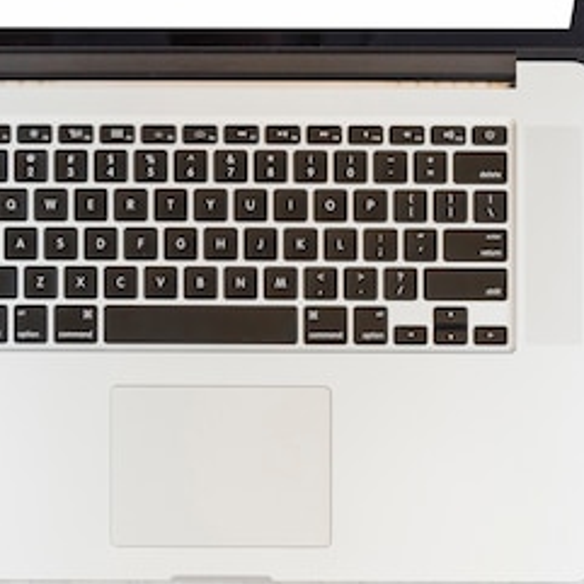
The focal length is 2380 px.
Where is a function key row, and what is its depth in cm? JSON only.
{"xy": [224, 136], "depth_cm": 114.5}
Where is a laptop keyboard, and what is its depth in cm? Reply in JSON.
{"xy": [221, 233], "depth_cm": 114.1}
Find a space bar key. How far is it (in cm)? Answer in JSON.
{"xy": [202, 323], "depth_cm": 113.8}
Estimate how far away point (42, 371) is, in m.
1.138
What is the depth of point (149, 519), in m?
1.138
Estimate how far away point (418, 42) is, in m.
1.134
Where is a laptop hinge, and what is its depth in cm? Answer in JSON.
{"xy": [228, 69], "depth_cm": 114.5}
